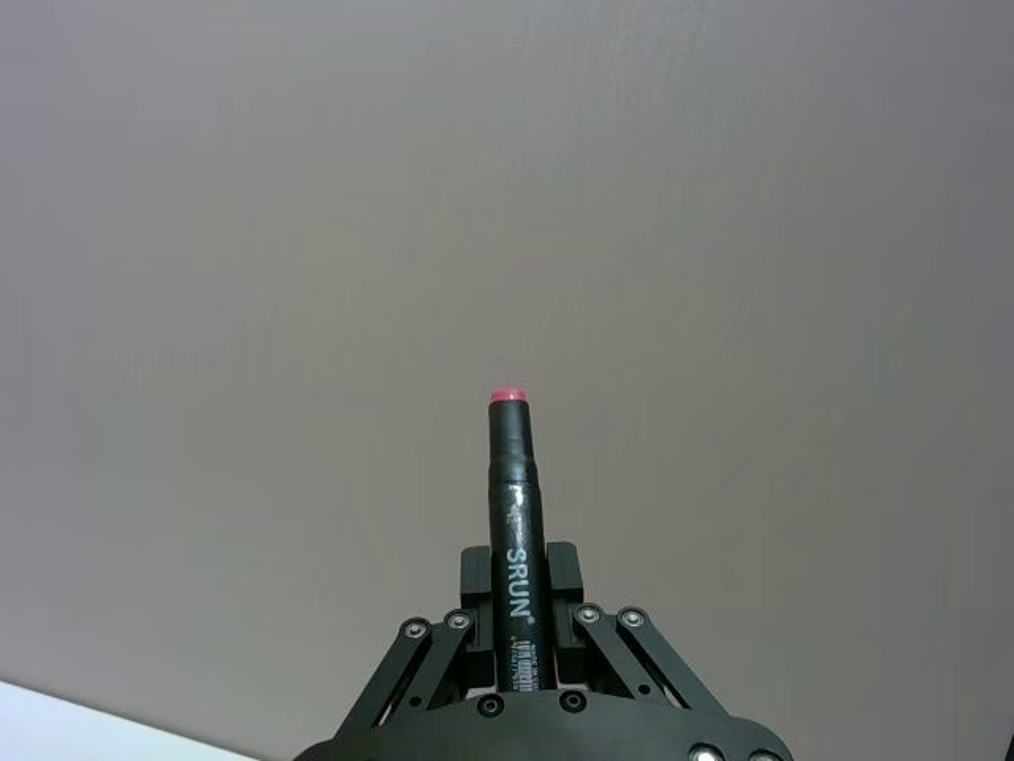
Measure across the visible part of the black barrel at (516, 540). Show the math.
True span ≈ 1.3 cm
Edges: (490, 541), (543, 539)
Span in the image = √((543 − 490)² + (541 − 539)²) = 53 px
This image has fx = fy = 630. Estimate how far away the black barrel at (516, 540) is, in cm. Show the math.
Depth = focal length × true span ÷ span in the image = 630 × 1.3 ÷ 53 = 15.5 cm
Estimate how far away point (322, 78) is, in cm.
28.5
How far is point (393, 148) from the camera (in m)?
0.283
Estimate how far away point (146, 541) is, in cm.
34.2
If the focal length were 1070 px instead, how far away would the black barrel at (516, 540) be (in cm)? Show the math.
Depth = focal length × true span ÷ span in the image = 1070 × 1.3 ÷ 53 = 26.2 cm
